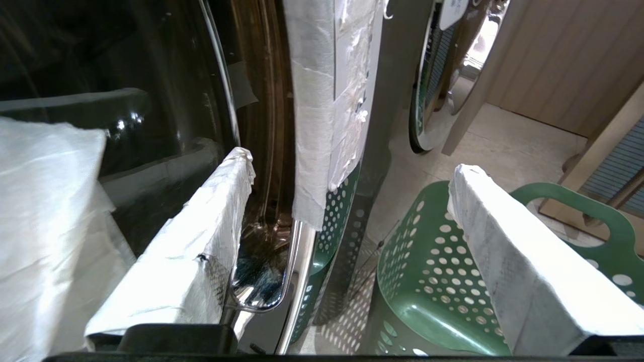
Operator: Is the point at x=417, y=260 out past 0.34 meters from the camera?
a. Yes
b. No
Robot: a
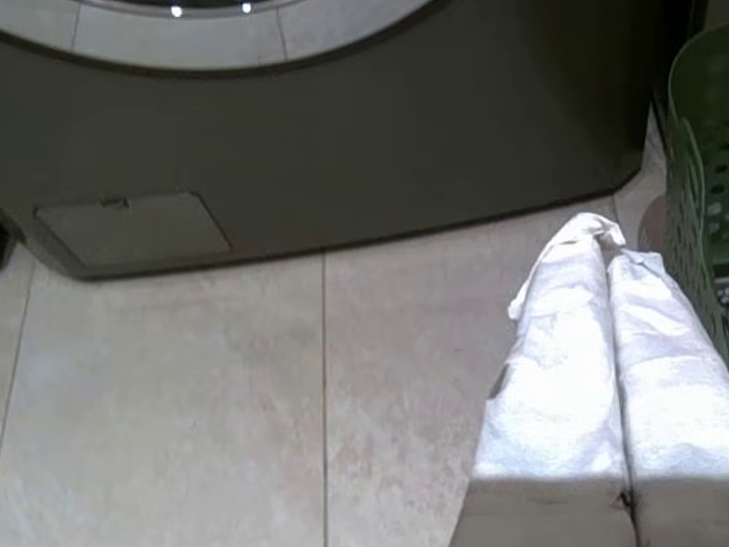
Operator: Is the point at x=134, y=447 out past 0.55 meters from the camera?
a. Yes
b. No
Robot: a
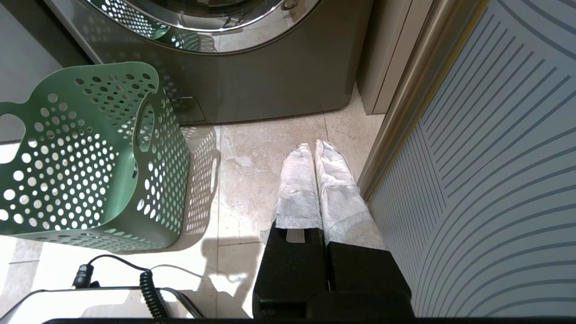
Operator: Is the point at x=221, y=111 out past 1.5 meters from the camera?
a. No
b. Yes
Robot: a
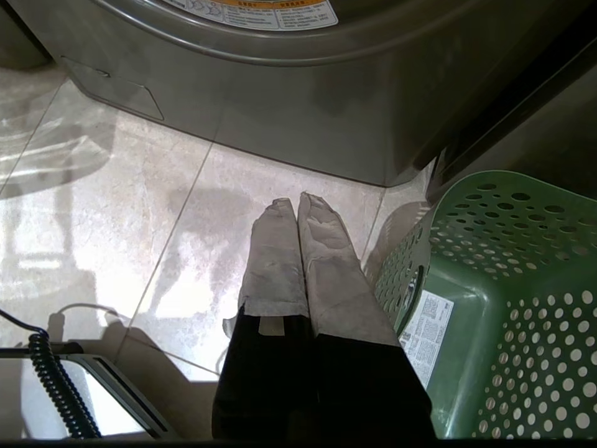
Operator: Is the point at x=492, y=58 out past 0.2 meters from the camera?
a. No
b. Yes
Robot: b
